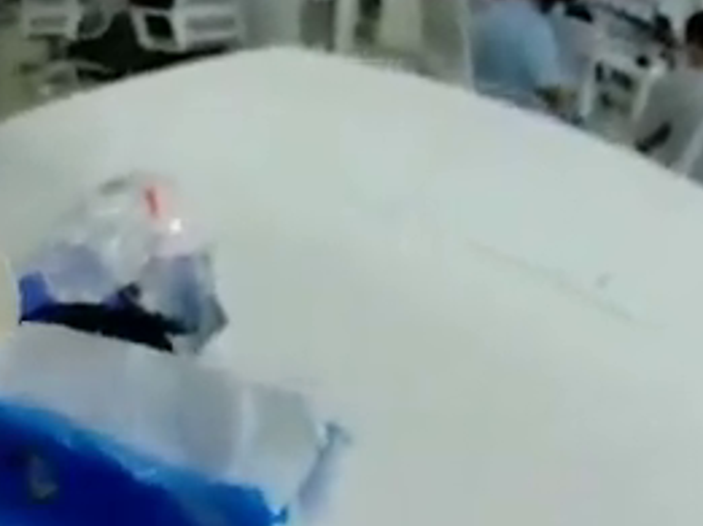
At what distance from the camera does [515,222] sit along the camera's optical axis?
0.542 metres

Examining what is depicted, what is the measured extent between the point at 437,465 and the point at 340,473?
52 millimetres

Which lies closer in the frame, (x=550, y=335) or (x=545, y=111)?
(x=550, y=335)

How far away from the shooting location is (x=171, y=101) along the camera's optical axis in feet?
2.403

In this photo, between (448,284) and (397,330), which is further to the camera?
(448,284)

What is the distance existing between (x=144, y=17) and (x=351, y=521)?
3.409 m

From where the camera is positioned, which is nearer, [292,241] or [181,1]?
[292,241]

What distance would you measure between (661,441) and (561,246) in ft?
0.768

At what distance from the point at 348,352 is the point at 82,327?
15.5cm

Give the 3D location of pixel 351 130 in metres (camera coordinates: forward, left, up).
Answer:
(0.691, -0.005, 0.162)

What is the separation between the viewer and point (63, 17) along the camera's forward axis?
3.294 meters

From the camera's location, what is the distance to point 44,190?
1.544ft

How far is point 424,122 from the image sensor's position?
0.776 metres

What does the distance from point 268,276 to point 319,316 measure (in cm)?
5.3

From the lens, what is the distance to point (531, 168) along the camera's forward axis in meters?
0.696

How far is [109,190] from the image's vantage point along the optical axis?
34.9 centimetres

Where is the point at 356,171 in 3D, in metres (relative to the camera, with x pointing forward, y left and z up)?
(0.582, -0.008, 0.094)

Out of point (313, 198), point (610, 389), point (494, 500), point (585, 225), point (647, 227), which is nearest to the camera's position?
point (494, 500)

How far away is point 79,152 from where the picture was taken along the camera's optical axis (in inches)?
21.75

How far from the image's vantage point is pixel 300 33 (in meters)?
3.676

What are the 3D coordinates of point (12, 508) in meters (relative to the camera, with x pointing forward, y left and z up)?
(0.137, 0.100, -0.072)

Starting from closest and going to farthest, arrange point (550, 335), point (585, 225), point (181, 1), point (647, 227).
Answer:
point (550, 335)
point (585, 225)
point (647, 227)
point (181, 1)

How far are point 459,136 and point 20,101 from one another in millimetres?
3364
